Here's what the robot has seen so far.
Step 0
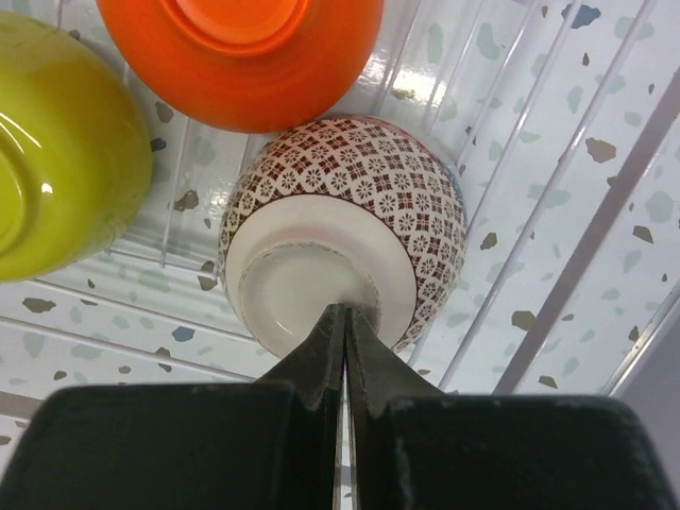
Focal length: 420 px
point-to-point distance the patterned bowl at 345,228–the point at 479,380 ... 8.3 in.
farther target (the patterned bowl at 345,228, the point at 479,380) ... The point at 479,380.
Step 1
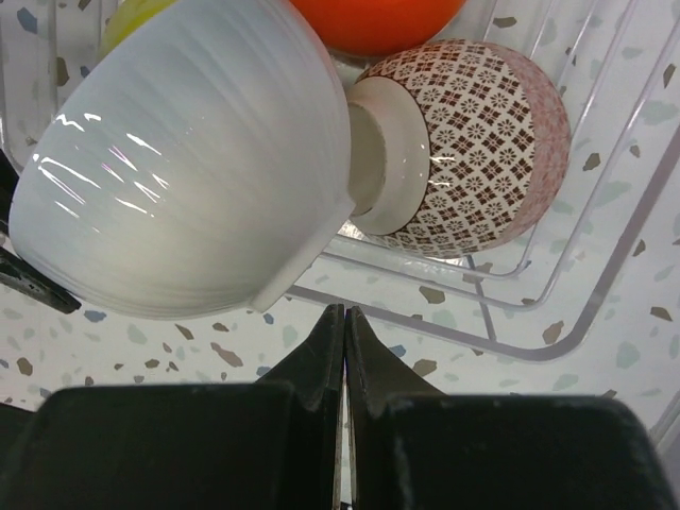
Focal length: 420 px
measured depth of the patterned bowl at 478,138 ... 6.9 in.
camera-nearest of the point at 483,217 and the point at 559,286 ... The point at 483,217.
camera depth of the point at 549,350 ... 12.4 in.
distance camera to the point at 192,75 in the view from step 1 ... 3.7 in.
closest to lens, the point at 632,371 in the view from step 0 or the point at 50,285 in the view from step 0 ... The point at 50,285 in the view from step 0.
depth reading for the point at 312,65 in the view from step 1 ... 4.4 in.
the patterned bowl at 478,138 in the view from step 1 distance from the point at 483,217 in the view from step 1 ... 1.4 in.
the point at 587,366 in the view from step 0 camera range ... 11.8 in.
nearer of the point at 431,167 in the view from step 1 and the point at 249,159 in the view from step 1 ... The point at 249,159 in the view from step 1.
